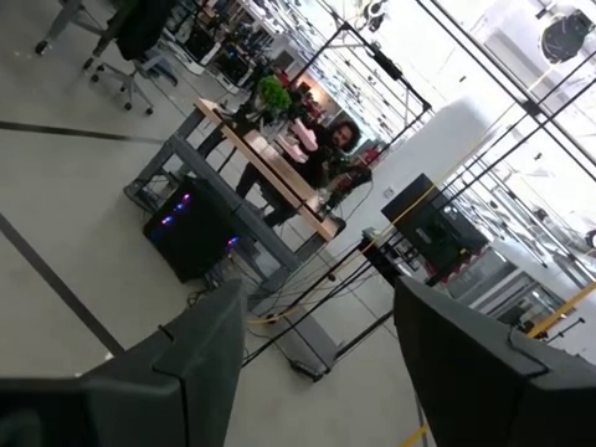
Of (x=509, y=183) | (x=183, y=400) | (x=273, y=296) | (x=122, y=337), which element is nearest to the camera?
(x=183, y=400)

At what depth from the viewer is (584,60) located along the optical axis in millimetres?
3220

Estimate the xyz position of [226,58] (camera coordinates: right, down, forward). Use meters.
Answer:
(-0.771, -1.767, 4.262)

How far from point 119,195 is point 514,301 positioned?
4.236 metres

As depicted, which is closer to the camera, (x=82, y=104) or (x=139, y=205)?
(x=139, y=205)

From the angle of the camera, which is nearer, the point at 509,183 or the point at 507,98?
the point at 507,98

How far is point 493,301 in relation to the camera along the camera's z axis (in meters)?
4.595

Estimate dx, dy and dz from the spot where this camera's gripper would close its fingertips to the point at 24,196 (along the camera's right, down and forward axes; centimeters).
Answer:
(-137.9, -15.3, 181.8)

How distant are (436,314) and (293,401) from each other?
98.51 inches

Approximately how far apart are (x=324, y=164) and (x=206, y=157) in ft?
2.855

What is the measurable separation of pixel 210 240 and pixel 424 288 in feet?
7.809

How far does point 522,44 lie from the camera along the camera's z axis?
337.0cm

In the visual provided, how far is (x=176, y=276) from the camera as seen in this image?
241.6 cm

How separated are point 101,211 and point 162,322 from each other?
80.5 centimetres

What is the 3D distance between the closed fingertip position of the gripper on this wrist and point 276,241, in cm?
244.0

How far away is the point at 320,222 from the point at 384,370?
201.4 centimetres

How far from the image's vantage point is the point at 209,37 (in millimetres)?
4246

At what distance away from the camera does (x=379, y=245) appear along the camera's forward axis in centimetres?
257.9

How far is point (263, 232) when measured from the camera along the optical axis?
8.269 ft

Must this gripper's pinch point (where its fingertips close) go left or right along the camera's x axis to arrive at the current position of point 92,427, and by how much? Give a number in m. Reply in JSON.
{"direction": "left", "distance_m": 0.024}

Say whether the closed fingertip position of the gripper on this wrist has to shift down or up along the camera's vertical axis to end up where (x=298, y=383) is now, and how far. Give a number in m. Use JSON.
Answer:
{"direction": "down", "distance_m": 1.001}

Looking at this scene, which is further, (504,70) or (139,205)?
(504,70)

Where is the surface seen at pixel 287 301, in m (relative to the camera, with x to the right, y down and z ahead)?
(-0.083, 0.580, 2.986)

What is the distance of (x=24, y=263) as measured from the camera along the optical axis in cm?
163.9

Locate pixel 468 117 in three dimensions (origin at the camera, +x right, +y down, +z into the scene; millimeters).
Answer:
(1476, -921, 3531)

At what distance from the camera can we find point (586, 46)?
317.7 centimetres

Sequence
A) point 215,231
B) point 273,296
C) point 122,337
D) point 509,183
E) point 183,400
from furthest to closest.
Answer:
point 509,183, point 273,296, point 215,231, point 122,337, point 183,400
